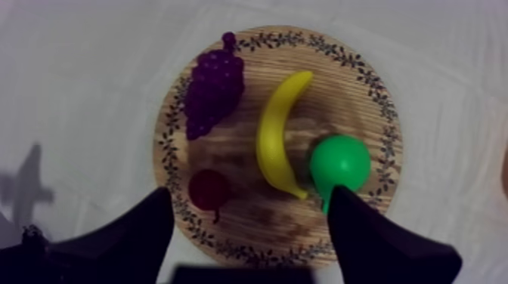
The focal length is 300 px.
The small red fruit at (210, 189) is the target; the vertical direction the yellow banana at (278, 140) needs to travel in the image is down.
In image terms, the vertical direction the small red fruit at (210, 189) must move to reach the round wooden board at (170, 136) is up.
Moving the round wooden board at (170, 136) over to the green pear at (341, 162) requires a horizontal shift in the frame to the right.
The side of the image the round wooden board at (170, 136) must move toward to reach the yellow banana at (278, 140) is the right.
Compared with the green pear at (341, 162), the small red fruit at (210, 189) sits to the left in the photo.
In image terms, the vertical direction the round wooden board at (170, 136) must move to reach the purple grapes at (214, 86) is up.
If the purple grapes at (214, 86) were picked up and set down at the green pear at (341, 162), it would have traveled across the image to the right.
